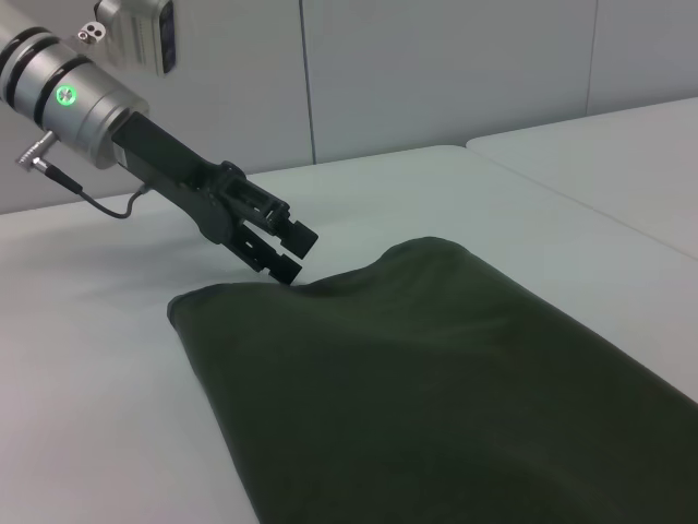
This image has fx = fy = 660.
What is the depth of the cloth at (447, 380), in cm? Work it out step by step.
Actual span ≈ 26.7 cm
Endpoints: (200, 380), (663, 380)
Span in the image = 663 − 200 = 463 px
Depth = focal length × actual span ÷ span in the image = 660 × 26.7 ÷ 463 = 38.1 cm
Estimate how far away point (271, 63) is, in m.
0.723
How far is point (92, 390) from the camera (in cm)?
40.8
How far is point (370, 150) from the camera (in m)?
0.808
